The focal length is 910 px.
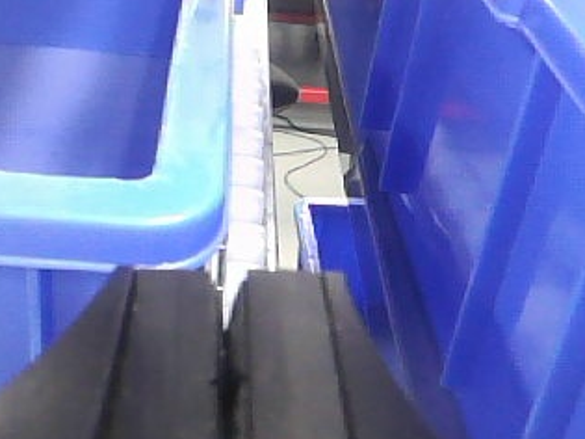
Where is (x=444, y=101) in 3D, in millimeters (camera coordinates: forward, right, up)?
(410, 67, 52)

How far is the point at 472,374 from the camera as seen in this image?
37.3 cm

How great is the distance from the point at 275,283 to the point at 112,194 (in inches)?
3.93

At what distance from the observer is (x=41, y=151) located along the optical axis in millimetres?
517

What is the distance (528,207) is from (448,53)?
0.398ft

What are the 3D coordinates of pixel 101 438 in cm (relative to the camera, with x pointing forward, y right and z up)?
(7.9, -1.6, -1.9)

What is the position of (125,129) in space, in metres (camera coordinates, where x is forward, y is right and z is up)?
(0.546, -0.101, 0.054)

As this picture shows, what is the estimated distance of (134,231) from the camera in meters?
0.19

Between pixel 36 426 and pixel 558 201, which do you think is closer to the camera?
pixel 36 426

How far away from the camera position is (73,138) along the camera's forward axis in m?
0.53

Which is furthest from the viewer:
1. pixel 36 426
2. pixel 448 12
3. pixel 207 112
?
pixel 448 12

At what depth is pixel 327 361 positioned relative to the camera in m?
0.10

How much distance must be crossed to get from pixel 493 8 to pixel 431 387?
181mm

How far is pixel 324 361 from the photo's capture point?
0.319 ft

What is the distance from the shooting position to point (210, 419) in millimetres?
88

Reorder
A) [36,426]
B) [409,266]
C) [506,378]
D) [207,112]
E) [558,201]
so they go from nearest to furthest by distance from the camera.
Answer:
[36,426] → [207,112] → [558,201] → [506,378] → [409,266]

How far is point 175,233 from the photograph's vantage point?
0.628 ft

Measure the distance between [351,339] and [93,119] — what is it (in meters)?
0.47

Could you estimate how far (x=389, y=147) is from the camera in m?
0.53

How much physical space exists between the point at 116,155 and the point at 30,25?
0.15 m

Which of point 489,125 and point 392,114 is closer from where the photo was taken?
point 489,125

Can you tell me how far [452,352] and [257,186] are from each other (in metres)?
0.15

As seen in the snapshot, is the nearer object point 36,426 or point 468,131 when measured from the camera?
point 36,426
